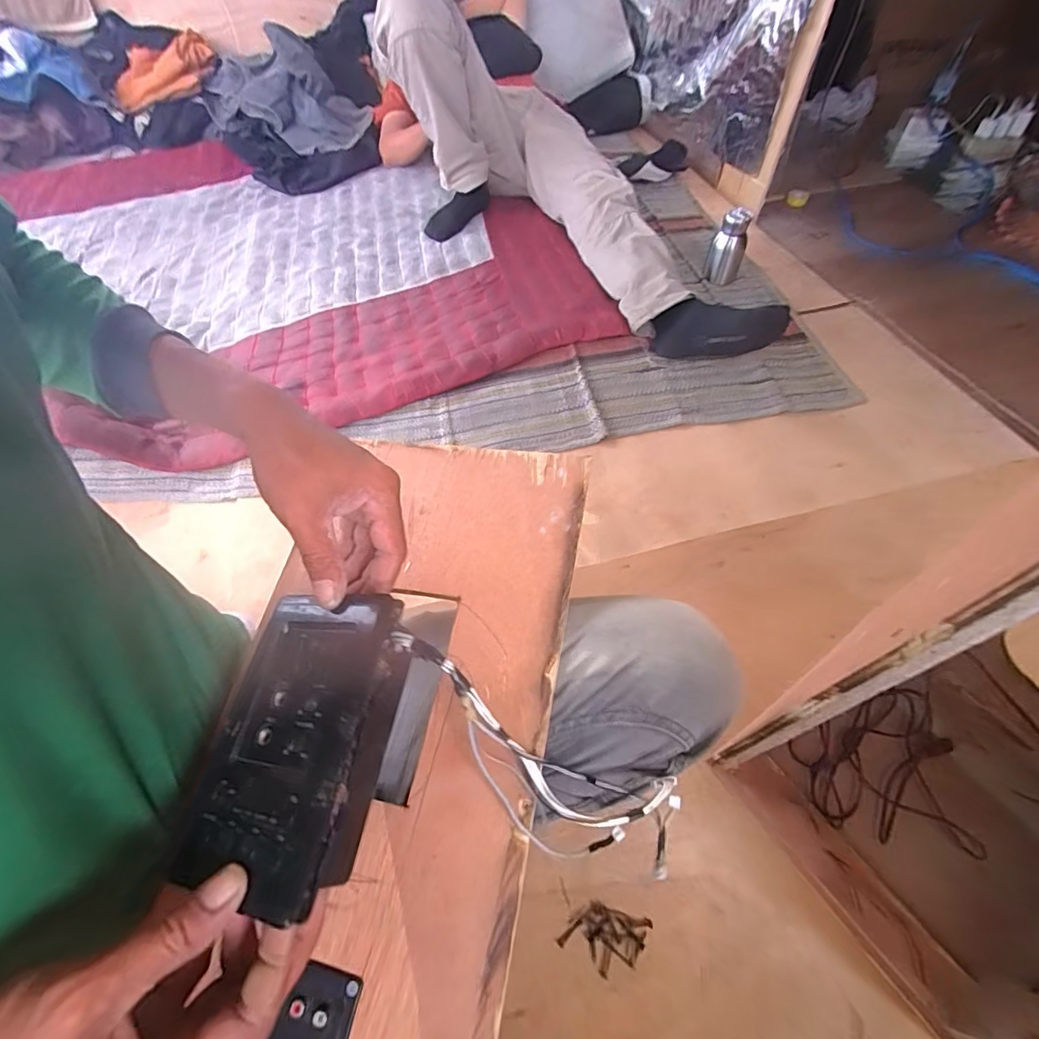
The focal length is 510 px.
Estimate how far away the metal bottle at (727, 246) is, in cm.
103.8
